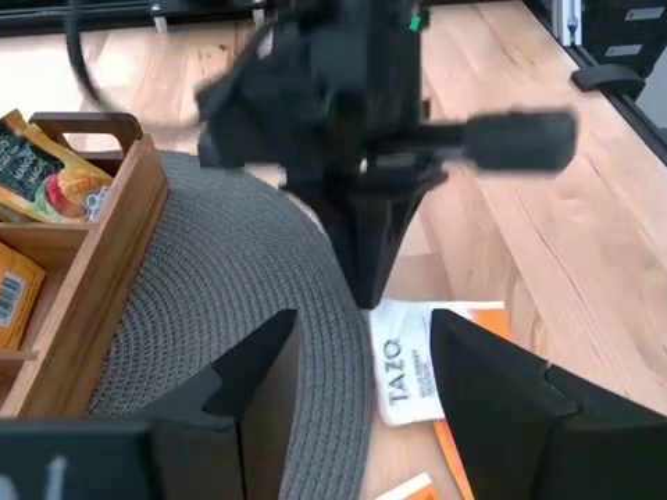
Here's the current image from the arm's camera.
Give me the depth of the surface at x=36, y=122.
about 280 millimetres
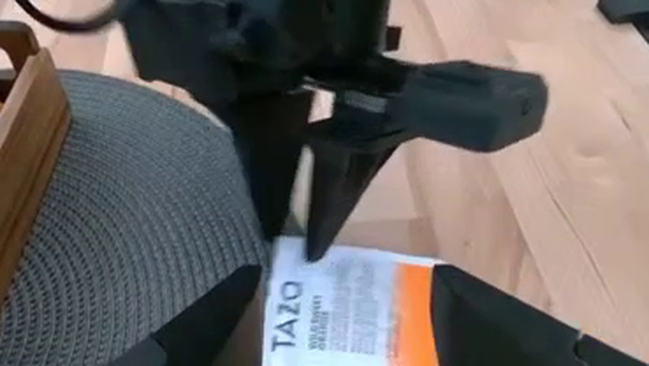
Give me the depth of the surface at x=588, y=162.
about 332 millimetres
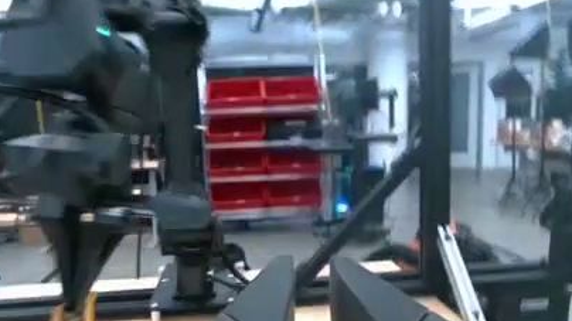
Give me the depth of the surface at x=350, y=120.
about 4250 millimetres
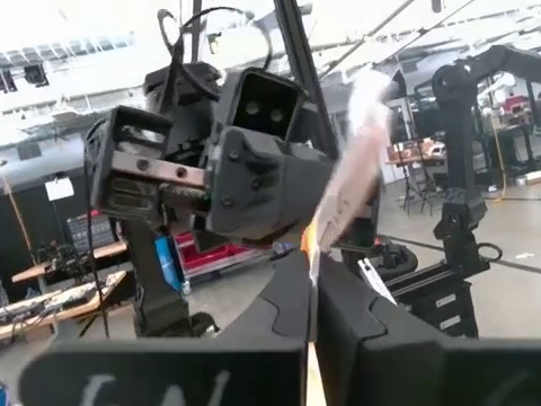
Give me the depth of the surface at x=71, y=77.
about 4104 millimetres
